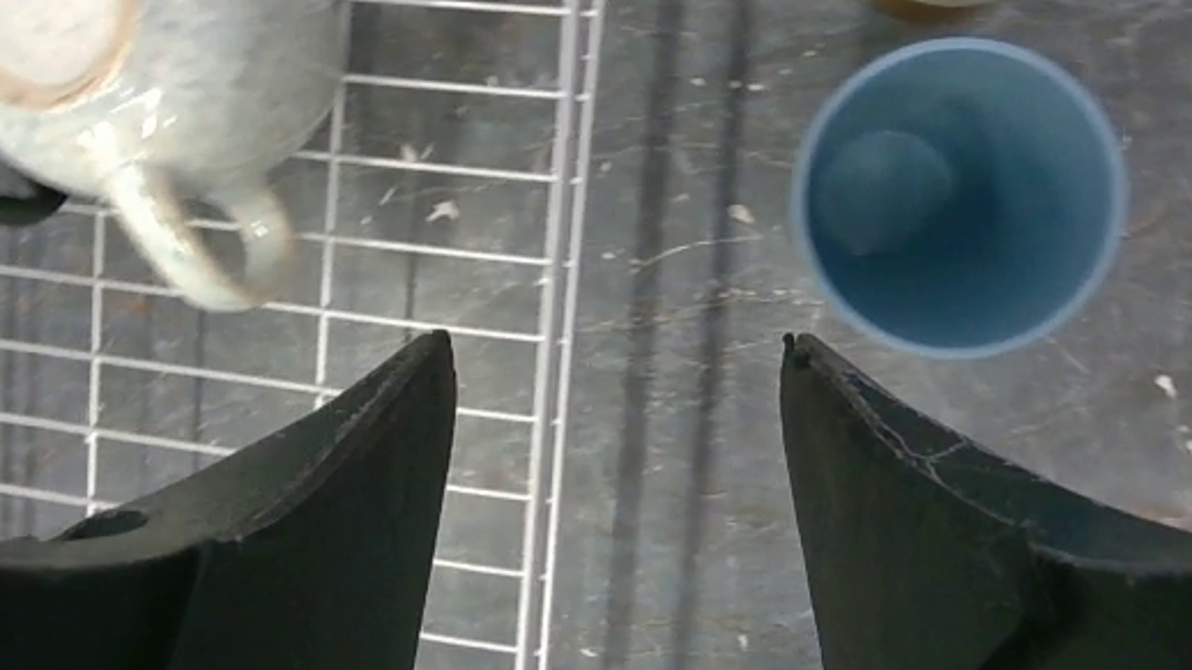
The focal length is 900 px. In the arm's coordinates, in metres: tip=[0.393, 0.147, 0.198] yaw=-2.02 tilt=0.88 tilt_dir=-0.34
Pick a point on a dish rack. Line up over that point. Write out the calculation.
Dish rack: at (60, 387)
Spot straight below the gripper: (679, 300)
Gap right in the picture ~ -0.253 m
Gap up in the picture ~ -0.039 m
Picture right, in the arm's axes = (cos(yaw), sin(yaw)) = (cos(-2.02), sin(-2.02)) = (-0.434, -0.901)
Picture up, in the arm's axes = (-sin(yaw), cos(yaw)) = (0.901, -0.434)
Move = gap right * picture right + gap up * picture up = -0.253 * (-0.434, -0.901) + (-0.039) * (0.901, -0.434) = (0.075, 0.245) m
Goal = tip + move = (0.393, 0.147) + (0.075, 0.245) = (0.468, 0.392) m
Distance to move = sqrt(0.075**2 + 0.245**2) = 0.256 m
Already lined up (within 0.02 m)? 0.256 >= 0.02, so no
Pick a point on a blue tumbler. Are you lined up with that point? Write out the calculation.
Blue tumbler: at (960, 178)
Spot straight below the gripper: (679, 300)
Gap right in the picture ~ 0.098 m
Gap up in the picture ~ 0.043 m
Picture right, in the arm's axes = (cos(yaw), sin(yaw)) = (cos(-2.02), sin(-2.02)) = (-0.434, -0.901)
Picture up, in the arm's axes = (-sin(yaw), cos(yaw)) = (0.901, -0.434)
Move = gap right * picture right + gap up * picture up = 0.098 * (-0.434, -0.901) + 0.043 * (0.901, -0.434) = (-0.004, -0.107) m
Goal = tip + move = (0.393, 0.147) + (-0.004, -0.107) = (0.389, 0.040) m
Distance to move = sqrt((-0.004)**2 + (-0.107)**2) = 0.107 m
Lined up (within 0.02 m)? 0.107 >= 0.02, so no
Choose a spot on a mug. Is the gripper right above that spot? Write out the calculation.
Mug: at (132, 28)
Spot straight below the gripper: (679, 300)
Gap right in the picture ~ -0.122 m
Gap up in the picture ~ 0.071 m
Picture right, in the arm's axes = (cos(yaw), sin(yaw)) = (cos(-2.02), sin(-2.02)) = (-0.434, -0.901)
Picture up, in the arm's axes = (-sin(yaw), cos(yaw)) = (0.901, -0.434)
Move = gap right * picture right + gap up * picture up = -0.122 * (-0.434, -0.901) + 0.071 * (0.901, -0.434) = (0.117, 0.079) m
Goal = tip + move = (0.393, 0.147) + (0.117, 0.079) = (0.510, 0.226) m
Distance to move = sqrt(0.117**2 + 0.079**2) = 0.141 m
Lined up (within 0.02 m)? 0.141 >= 0.02, so no
